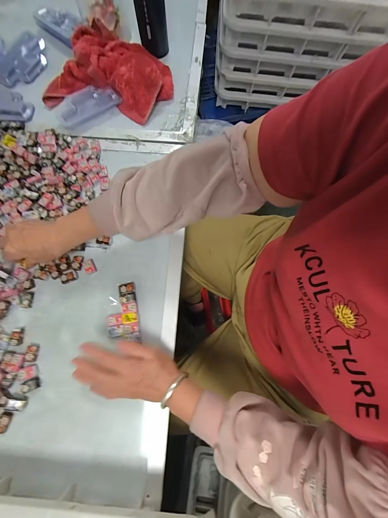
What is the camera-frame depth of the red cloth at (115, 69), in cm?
49.2
